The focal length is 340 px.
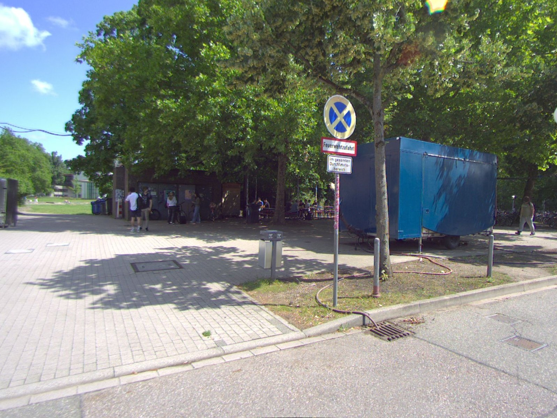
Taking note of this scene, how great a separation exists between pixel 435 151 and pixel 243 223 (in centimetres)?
1054

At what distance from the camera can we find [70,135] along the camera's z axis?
85.0ft

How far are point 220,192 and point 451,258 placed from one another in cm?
1793

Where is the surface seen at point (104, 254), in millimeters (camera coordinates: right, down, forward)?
(-3956, 1001, 8063)

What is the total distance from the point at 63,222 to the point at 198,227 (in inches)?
271

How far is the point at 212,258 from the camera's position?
7949 millimetres

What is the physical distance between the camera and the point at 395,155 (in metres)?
8.80

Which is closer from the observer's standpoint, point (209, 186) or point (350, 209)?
point (350, 209)

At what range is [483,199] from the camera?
10.7m

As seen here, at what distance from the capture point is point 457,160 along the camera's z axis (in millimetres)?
10007

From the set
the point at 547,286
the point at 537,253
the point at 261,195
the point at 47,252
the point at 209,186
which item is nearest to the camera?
the point at 547,286

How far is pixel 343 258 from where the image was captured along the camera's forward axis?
26.2ft

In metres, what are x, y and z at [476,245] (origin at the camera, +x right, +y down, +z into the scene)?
(6.42, 1.15, 10.76)

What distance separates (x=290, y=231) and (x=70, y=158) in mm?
24238

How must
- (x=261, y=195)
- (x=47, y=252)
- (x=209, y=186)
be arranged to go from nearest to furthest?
(x=47, y=252), (x=209, y=186), (x=261, y=195)

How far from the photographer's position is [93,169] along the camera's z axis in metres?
32.1

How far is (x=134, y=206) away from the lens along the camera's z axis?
13452 mm

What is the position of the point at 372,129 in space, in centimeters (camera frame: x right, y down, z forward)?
(170, -138, 612)

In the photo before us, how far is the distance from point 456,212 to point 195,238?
804 cm

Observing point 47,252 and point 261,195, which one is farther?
point 261,195

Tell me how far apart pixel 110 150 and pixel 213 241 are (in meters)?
19.3

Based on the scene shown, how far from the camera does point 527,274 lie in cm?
686

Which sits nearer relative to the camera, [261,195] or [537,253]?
[537,253]
